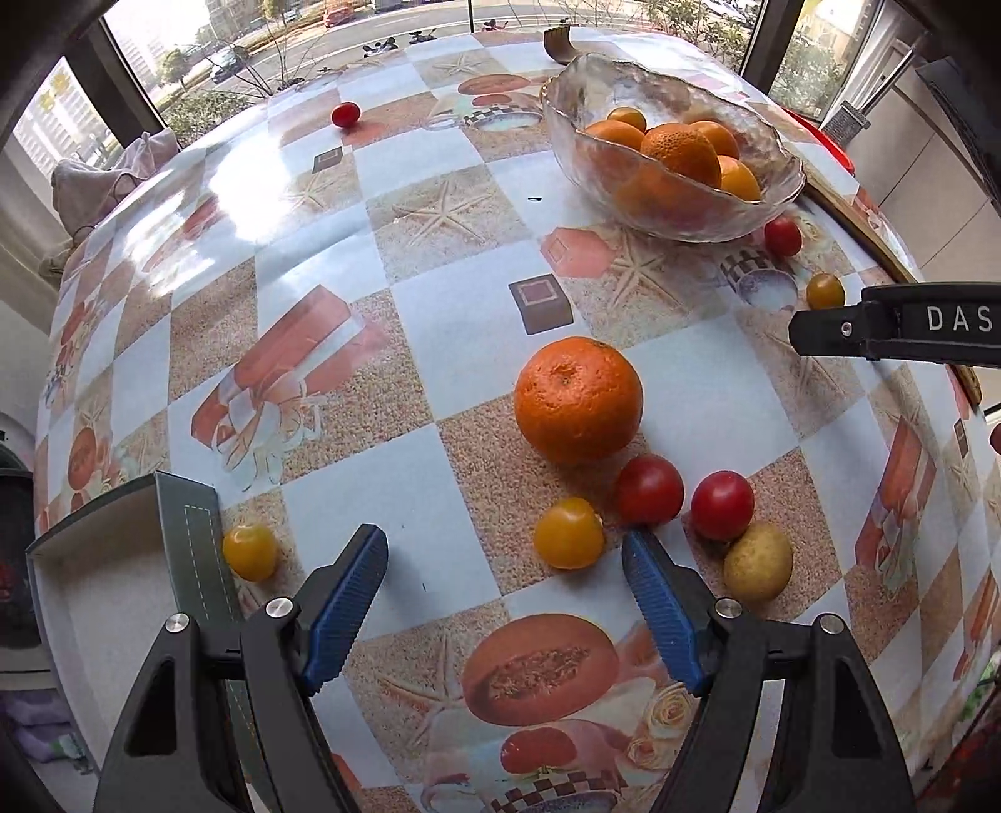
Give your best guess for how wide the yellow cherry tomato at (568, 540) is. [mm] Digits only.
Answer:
21
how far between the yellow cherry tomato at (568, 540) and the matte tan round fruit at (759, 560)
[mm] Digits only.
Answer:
62
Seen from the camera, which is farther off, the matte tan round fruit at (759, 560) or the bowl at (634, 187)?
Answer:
bowl
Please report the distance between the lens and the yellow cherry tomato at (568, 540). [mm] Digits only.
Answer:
105
